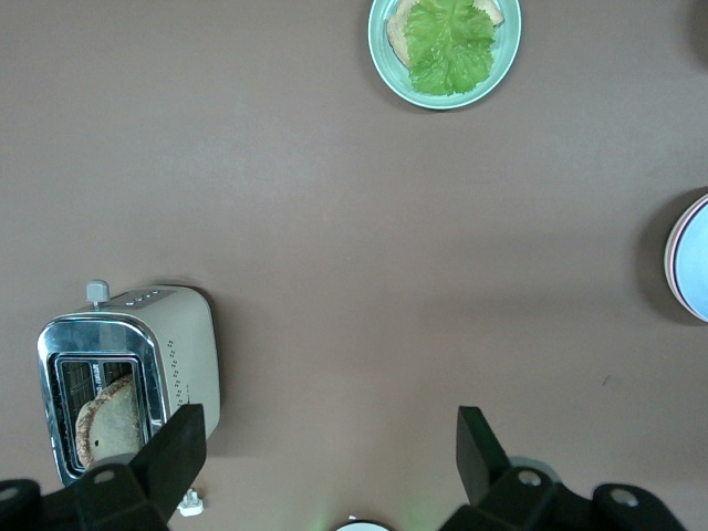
Q1. How much more remote from the camera is the spot at pixel 538,240 than the spot at pixel 172,464? A rough figure will do. Answer in a sentence.
A1. From the viewpoint, the spot at pixel 538,240 is farther than the spot at pixel 172,464 by approximately 49 centimeters.

Q2. Checking: how far is the spot at pixel 113,153 from my camera right now? A rough figure will do. Answer in a sentence.
A2. The photo places the spot at pixel 113,153 at a depth of 63 centimeters.

Q3. What's the 3D distance the spot at pixel 468,37 to the spot at pixel 172,464? A rough figure will do. Answer in a sentence.
A3. A string stretched from the spot at pixel 468,37 to the spot at pixel 172,464 would measure 58 centimeters.

Q4. How far is the spot at pixel 269,30 from me, looking through this camera? A rough figure will do. Answer in a sentence.
A4. In this image, the depth of the spot at pixel 269,30 is roughly 59 centimeters.

Q5. depth of the spot at pixel 668,391
A rough figure will do. Answer in a sentence.
A5. In camera coordinates, the spot at pixel 668,391 has a depth of 65 centimeters.

Q6. camera to the spot at pixel 616,27 distance pls
A rough figure will do. Answer in a sentence.
A6. The distance from the camera to the spot at pixel 616,27 comes out to 56 centimeters.

Q7. Estimate the camera's range to the spot at pixel 468,37. A rough figure will do. Answer in a sentence.
A7. The camera is separated from the spot at pixel 468,37 by 54 centimeters.

Q8. Checking: how far is the spot at pixel 616,27 from the spot at pixel 113,153? A rough figure will do. Answer in a sentence.
A8. The spot at pixel 616,27 and the spot at pixel 113,153 are 72 centimeters apart.

